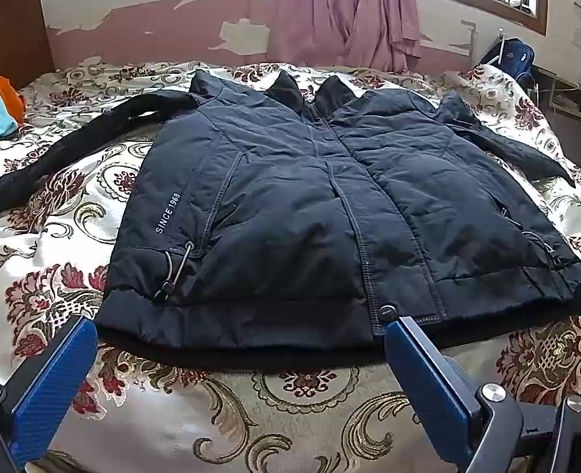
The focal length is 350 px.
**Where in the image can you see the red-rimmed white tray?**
I don't see the red-rimmed white tray anywhere in the frame.

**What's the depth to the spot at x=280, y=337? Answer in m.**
The depth is 0.252 m.

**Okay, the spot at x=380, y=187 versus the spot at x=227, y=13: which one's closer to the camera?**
It's the spot at x=380, y=187.

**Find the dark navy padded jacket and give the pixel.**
x=320, y=211

